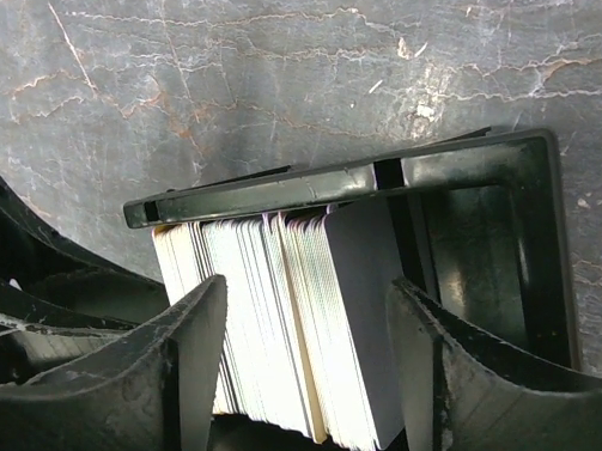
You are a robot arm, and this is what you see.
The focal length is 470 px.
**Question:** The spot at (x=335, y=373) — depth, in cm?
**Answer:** ~16.0 centimeters

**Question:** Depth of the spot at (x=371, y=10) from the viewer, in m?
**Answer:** ~0.182 meters

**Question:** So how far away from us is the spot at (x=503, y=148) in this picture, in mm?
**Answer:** ~92 millimeters

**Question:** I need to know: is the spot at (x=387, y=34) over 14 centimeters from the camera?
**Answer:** yep

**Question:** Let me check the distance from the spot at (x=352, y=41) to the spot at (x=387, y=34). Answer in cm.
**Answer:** ~1.5 centimeters

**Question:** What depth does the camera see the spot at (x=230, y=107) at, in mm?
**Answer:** ~233 millimeters

